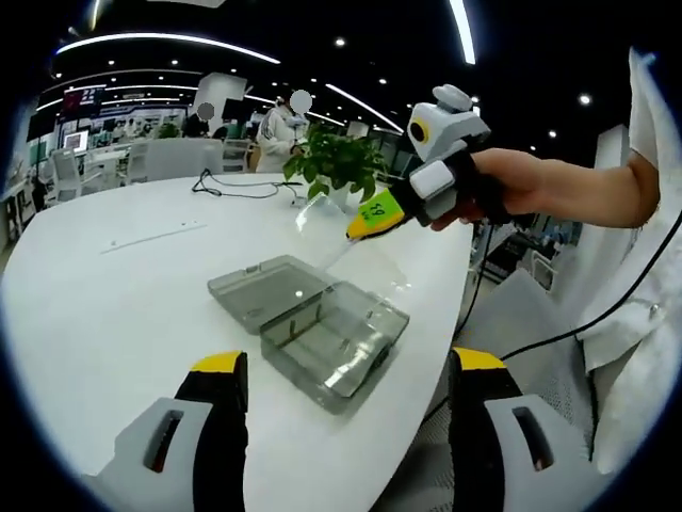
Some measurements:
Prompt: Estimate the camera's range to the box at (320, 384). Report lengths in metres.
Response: 0.172 metres.

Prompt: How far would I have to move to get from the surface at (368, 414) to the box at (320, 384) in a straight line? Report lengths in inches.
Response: 2.9 inches.

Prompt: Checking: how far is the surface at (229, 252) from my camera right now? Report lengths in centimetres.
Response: 39.8 centimetres.

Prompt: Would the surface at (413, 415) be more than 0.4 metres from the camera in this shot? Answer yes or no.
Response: No.

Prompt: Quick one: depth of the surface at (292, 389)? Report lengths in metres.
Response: 0.198 metres.

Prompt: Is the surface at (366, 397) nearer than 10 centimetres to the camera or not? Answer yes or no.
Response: No.

